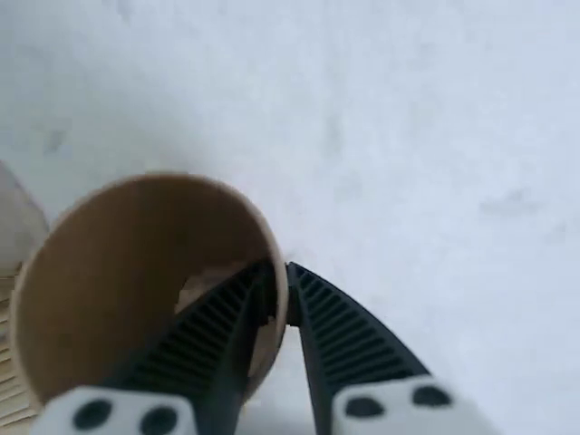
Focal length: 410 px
What distance is point (543, 47) from the camera at? Tell me briefly.

About 13.6 cm from the camera.

i need the depth for point (419, 18)
Tell me briefly.

13.0 cm from the camera.

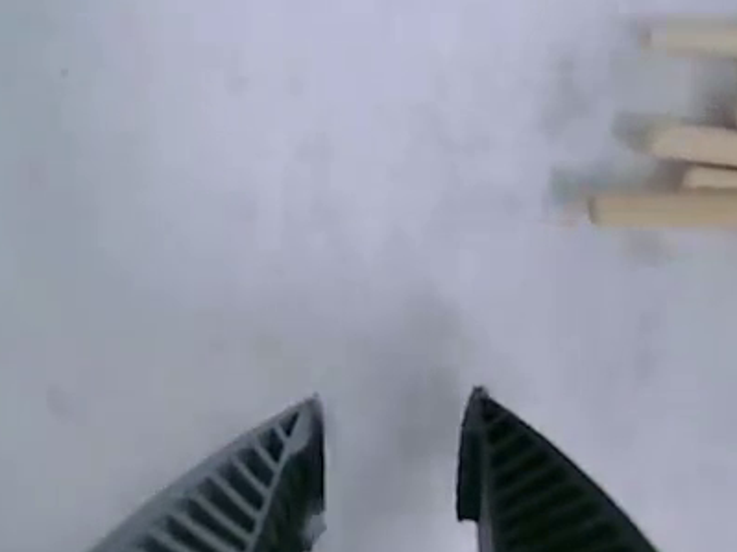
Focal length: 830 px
What distance is point (418, 120) from the camera at? Tell me briefly.

About 15.8 cm from the camera.

i need the depth for point (680, 218)
Tell me briefly.

14.0 cm from the camera.

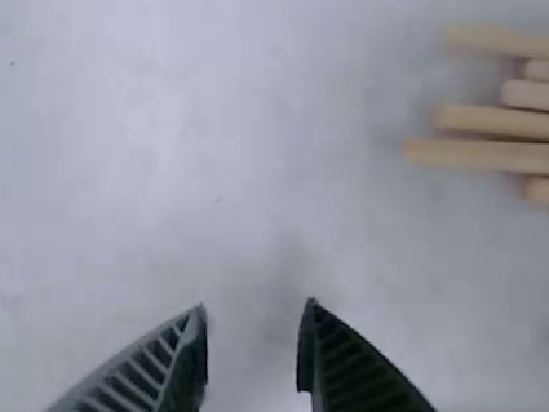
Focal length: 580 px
What distance is point (490, 342) from the camera at? Tell me briefly.

About 14.2 cm from the camera.

i need the depth for point (536, 351)
Tell me briefly.

14.1 cm from the camera.

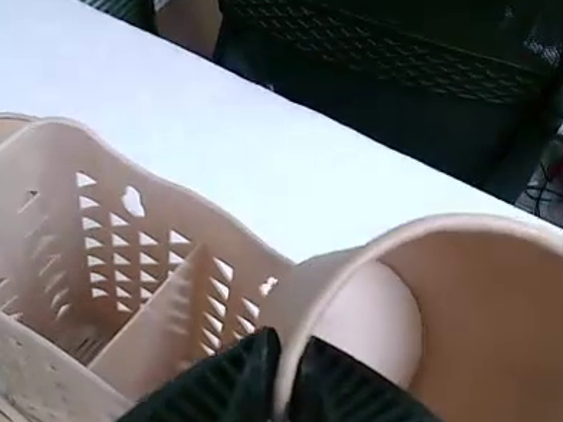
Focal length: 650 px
What distance is point (404, 55) from the camera at? Tell me briefly.

About 76.1 cm from the camera.

i need the depth for point (279, 363)
Tell me briefly.

12.5 cm from the camera.

